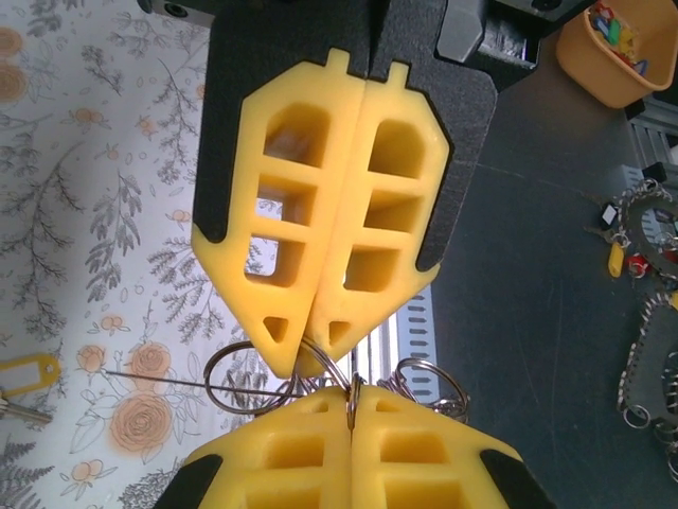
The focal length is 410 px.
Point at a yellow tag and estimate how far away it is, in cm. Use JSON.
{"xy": [29, 373], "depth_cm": 27.6}
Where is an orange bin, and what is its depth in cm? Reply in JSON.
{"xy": [587, 58], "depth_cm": 56.9}
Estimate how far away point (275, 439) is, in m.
0.071
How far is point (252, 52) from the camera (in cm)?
6.6
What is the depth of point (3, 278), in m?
0.288
